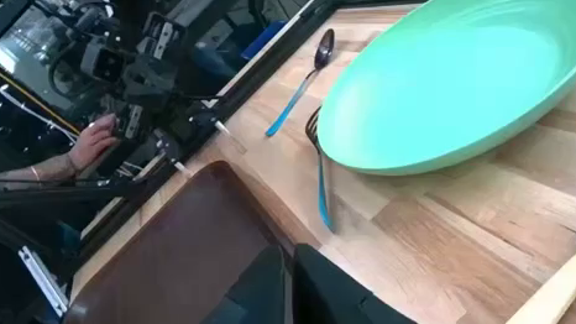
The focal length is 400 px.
Query: Regarding the picture, is the fork at column 321, row 202 down or up from the plate at column 459, row 77?
Result: down
Query: camera-relative depth of the fork at column 321, row 202 versus the knife at column 537, row 318: closer or farther?
Result: farther
Query: which way should the knife at column 537, row 318 move sideways to be horizontally centered in the image? one word please.
Result: left
Query: Along the horizontal axis of the image, is the fork at column 321, row 202 left or right of the plate at column 459, row 77?
Result: left
Query: Which direction on screen, down or up, brings the knife at column 537, row 318 to the fork at column 321, row 202?
Result: up
Query: Tell me whether the knife at column 537, row 318 has to head closer to the camera or farther from the camera to reach the plate at column 459, row 77.
Result: farther
